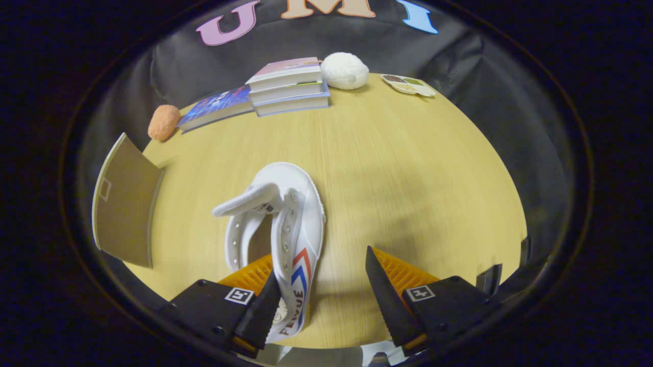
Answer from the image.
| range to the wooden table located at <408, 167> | 9in |
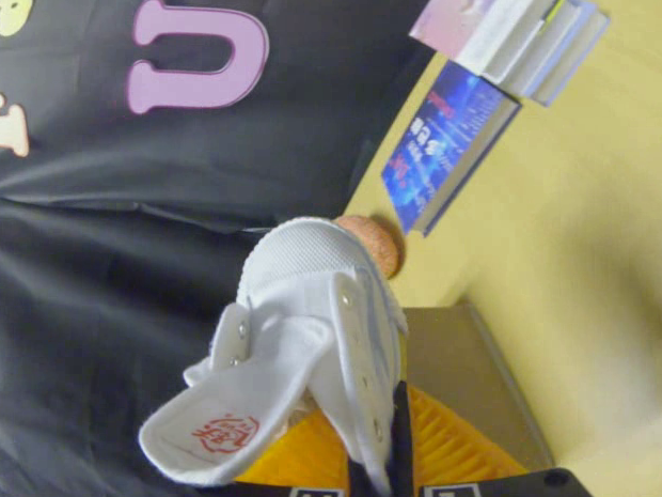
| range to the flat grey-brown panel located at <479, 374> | 12in |
